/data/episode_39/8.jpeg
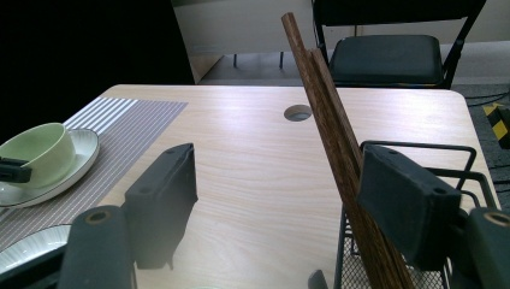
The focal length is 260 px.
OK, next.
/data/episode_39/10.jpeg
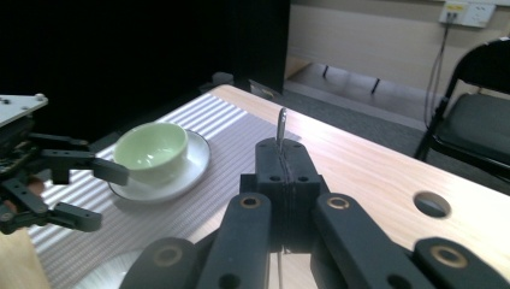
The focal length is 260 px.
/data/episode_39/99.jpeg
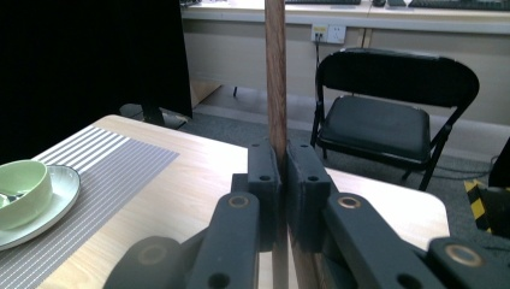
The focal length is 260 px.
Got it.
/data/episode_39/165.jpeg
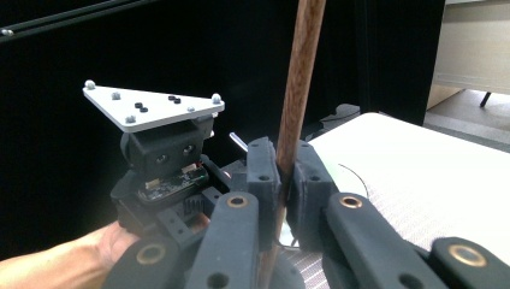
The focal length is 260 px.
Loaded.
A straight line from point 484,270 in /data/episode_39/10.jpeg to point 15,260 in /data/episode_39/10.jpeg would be 521 mm long.
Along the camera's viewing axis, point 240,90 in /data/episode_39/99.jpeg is 2337 mm out.
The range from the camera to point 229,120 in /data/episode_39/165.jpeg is 1384 mm.
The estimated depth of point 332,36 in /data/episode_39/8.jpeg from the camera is 1458 mm.
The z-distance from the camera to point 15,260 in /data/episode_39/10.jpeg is 372 mm.
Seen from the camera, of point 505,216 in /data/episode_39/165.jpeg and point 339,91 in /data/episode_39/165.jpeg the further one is point 339,91 in /data/episode_39/165.jpeg.
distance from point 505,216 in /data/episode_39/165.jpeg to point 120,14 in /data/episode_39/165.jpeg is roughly 1193 mm
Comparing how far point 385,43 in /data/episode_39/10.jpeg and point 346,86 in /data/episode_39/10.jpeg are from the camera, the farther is point 346,86 in /data/episode_39/10.jpeg.
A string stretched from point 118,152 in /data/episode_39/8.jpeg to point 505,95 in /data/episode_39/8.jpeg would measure 1743 mm.
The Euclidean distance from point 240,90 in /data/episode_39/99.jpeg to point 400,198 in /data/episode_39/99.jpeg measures 2021 mm.
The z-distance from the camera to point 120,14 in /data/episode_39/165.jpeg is 979 mm.
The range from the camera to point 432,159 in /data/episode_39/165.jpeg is 429 mm.
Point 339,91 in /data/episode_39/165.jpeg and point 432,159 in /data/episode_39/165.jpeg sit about 1382 mm from each other.
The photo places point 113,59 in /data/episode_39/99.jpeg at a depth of 1613 mm.
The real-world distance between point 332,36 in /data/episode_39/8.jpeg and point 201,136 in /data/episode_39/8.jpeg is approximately 1268 mm.
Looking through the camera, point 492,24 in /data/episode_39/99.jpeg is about 1064 mm away.
